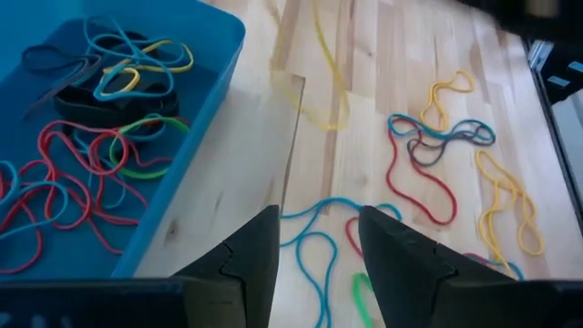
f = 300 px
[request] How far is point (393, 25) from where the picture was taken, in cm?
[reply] Somewhere near 42.5 centimetres.
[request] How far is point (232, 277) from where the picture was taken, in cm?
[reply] Somewhere near 5.8 centimetres.
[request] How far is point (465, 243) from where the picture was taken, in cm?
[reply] Somewhere near 29.8 centimetres.
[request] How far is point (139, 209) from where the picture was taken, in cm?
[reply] Somewhere near 22.8 centimetres.
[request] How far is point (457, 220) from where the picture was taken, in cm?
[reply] Somewhere near 30.8 centimetres.
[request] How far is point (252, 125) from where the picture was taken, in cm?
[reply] Somewhere near 29.2 centimetres.
